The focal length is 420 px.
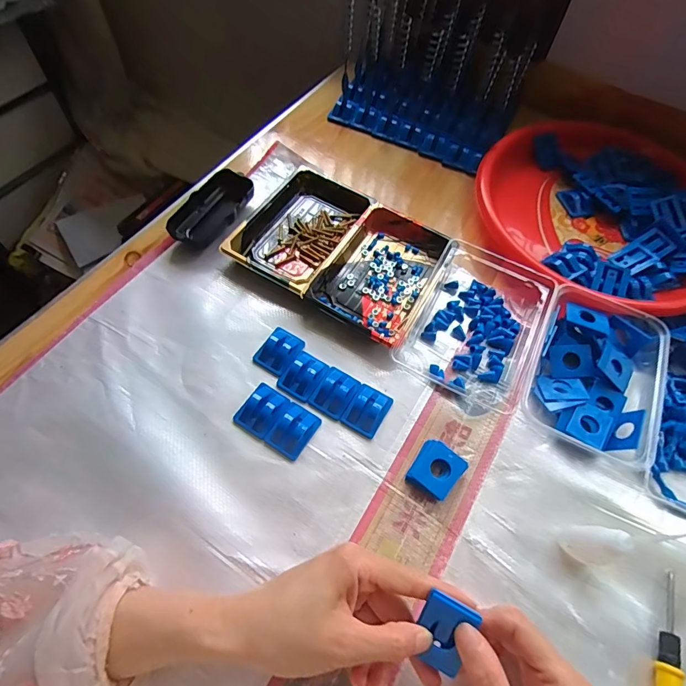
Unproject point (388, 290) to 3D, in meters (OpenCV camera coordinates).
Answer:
(0.050, -0.058, 0.461)

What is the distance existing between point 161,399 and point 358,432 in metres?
0.182

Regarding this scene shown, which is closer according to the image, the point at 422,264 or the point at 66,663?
the point at 66,663

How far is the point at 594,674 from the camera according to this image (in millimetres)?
307

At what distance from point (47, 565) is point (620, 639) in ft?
1.332

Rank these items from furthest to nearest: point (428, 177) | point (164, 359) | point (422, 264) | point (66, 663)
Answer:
point (428, 177) > point (422, 264) > point (164, 359) > point (66, 663)

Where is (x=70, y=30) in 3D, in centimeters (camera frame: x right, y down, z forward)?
(-57.4, -65.9, 89.1)

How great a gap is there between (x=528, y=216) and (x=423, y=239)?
152 millimetres

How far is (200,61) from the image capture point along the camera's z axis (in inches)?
44.78

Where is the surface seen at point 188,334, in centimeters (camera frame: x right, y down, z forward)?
(-15.4, -0.9, 42.0)

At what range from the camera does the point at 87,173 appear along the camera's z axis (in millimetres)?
1090

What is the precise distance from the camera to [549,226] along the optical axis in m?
0.525

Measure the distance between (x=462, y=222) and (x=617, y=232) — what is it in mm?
192

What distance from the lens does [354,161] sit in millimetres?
569

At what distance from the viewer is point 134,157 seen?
1030mm

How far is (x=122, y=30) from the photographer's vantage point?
3.448 ft

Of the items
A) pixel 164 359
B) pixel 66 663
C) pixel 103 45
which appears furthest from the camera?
pixel 103 45

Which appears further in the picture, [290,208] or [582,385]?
[290,208]

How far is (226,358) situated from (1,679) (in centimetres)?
25.7

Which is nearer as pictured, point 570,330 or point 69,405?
point 69,405

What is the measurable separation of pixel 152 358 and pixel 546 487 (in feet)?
1.245

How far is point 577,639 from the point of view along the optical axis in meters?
0.316

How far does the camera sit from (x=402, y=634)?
0.258 metres
